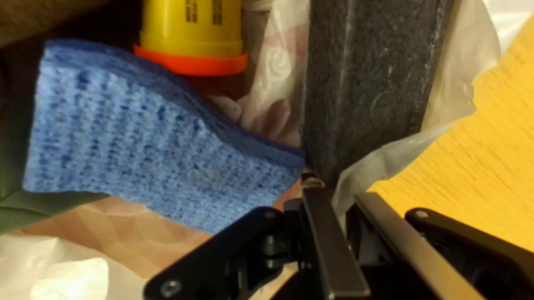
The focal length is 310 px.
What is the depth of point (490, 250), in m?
0.100
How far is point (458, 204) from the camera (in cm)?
20.7
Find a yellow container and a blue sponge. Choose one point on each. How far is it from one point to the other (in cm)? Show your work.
Yellow container: pixel (192, 28), depth: about 12.0 cm
Blue sponge: pixel (159, 137), depth: about 12.0 cm
Gap across the image: about 4.5 cm
Depth gap = 12.0 - 12.0 = 0.0 cm
Total distance = sqrt(gap across the image^2 + depth gap^2) = sqrt(4.5^2 + 0.0^2) = 4.5 cm
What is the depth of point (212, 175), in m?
0.137
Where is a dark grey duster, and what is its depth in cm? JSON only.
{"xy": [371, 79], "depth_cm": 12.2}
